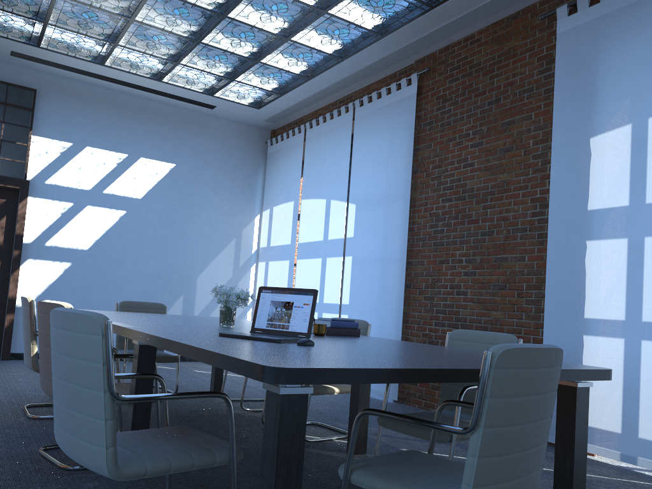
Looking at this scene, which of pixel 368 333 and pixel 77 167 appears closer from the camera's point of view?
pixel 368 333

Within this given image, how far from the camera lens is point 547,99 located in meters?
5.09

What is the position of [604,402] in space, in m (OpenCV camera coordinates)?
(2.12, 1.03, 4.29)

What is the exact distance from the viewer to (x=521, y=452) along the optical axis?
192 cm

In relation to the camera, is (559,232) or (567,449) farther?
(559,232)

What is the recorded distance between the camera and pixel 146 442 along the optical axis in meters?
2.28

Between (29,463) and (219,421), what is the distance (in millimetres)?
1671

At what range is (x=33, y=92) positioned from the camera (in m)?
7.76

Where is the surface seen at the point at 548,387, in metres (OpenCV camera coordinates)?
(0.79, 0.43, 2.00)

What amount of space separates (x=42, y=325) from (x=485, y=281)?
3.88 metres

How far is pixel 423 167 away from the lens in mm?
6398

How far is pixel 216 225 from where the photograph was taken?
922 centimetres

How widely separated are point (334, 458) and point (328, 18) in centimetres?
442

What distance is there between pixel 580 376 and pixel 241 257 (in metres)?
7.47

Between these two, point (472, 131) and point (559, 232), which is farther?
point (472, 131)

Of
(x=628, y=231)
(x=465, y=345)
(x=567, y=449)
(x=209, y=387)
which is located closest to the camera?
(x=567, y=449)

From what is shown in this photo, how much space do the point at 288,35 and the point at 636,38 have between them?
3.54 meters

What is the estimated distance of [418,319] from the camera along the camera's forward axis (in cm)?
621

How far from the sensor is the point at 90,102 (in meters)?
8.21

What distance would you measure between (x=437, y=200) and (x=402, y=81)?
1.63 metres

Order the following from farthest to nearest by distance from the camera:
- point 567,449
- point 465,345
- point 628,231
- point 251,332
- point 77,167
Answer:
1. point 77,167
2. point 628,231
3. point 465,345
4. point 251,332
5. point 567,449

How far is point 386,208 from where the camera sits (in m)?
6.75

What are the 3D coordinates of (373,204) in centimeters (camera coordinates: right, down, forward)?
(59, -78, 699)
